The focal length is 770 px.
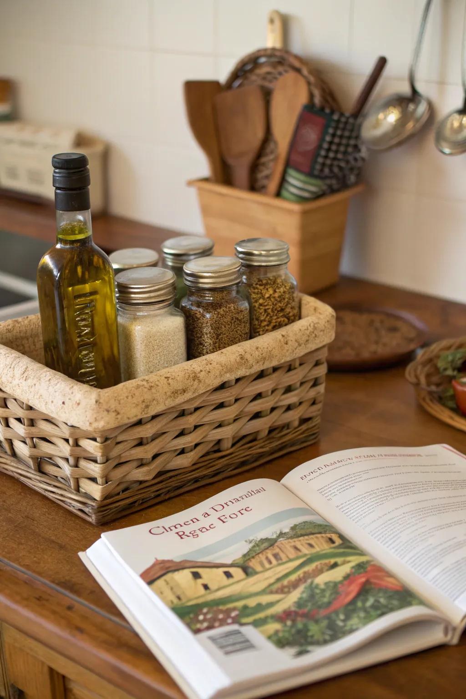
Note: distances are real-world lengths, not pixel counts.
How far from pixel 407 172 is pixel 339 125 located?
18 cm

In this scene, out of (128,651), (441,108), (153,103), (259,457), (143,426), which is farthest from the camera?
(153,103)

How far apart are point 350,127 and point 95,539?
87cm

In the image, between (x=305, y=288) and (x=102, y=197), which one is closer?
(x=305, y=288)

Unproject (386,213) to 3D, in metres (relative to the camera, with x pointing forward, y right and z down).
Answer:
(1.45, 0.29, -0.26)

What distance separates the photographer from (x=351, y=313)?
1312 millimetres

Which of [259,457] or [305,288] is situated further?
[305,288]

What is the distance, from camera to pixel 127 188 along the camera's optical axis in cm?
190

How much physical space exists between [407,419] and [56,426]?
19.0 inches

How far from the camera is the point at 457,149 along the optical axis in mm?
1242

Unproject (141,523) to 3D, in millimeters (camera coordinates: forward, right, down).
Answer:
(768, -92, 174)

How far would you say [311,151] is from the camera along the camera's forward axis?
4.28 ft

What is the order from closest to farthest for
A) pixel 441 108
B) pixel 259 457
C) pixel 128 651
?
pixel 128 651 < pixel 259 457 < pixel 441 108

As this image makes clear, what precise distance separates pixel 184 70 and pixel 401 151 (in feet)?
1.85

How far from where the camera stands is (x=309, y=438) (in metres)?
0.94

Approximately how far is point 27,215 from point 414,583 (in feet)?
4.78

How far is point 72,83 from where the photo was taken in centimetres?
193

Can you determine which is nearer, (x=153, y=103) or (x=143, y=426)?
(x=143, y=426)

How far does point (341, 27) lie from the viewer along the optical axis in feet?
4.59

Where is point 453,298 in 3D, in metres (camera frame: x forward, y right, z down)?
(1.42, 0.41, -0.09)

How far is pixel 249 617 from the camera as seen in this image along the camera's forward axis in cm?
61

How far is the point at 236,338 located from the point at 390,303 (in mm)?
642

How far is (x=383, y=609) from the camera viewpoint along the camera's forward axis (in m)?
0.62
